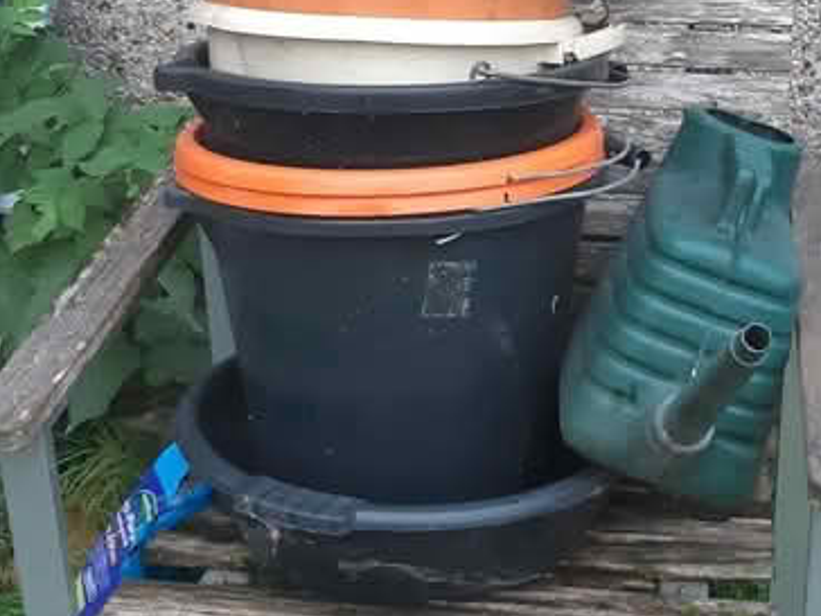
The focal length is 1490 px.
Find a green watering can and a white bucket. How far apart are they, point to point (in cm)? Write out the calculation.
Green watering can: pixel (693, 319), depth ≈ 116.2 cm
White bucket: pixel (386, 48), depth ≈ 108.6 cm
Offset across the image ≈ 31.3 cm
Depth offset = 116.2 − 108.6 = 7.6 cm
Total distance = √(offset across the image² + depth offset²) = √(31.3² + 7.6²) = 32.2 cm
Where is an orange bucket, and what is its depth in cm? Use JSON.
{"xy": [386, 183], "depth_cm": 108.3}
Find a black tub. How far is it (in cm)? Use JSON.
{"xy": [380, 116], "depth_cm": 108.5}
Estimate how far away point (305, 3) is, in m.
1.084
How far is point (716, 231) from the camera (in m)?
1.164
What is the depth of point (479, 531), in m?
1.178
